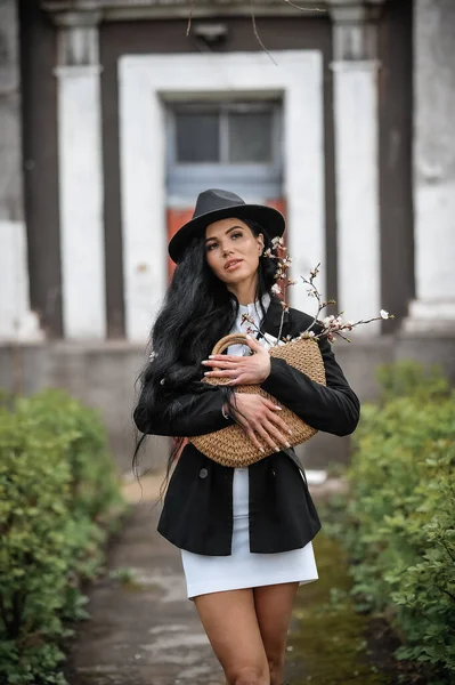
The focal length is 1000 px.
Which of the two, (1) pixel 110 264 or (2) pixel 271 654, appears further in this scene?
(1) pixel 110 264

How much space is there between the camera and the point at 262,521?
3229mm

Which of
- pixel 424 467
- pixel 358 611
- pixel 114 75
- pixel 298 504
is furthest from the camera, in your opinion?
pixel 114 75

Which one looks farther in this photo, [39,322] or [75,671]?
[39,322]

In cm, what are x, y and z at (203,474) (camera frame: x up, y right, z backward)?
(-43, -8, -327)

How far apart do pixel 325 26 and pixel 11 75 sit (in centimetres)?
318

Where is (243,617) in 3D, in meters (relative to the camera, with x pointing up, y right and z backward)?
(-0.87, 0.05, -3.16)

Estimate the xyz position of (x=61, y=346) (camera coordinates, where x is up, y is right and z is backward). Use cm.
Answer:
(-4, -168, -1005)

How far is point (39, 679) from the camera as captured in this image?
4625 millimetres

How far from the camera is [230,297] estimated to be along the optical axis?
3.56 m

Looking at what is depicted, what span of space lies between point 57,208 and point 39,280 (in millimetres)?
761

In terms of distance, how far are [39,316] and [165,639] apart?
5.40 m

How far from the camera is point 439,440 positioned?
491 cm

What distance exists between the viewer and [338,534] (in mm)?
7355

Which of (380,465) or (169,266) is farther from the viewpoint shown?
(169,266)

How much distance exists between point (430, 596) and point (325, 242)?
6.59 meters

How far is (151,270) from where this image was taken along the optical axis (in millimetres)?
10148

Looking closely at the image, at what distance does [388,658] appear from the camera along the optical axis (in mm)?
4887

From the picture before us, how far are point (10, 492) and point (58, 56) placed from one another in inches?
257

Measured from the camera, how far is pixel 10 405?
976 centimetres

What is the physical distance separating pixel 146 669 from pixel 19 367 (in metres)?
5.49

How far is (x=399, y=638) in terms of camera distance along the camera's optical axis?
504cm

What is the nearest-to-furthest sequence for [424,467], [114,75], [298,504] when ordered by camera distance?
1. [298,504]
2. [424,467]
3. [114,75]
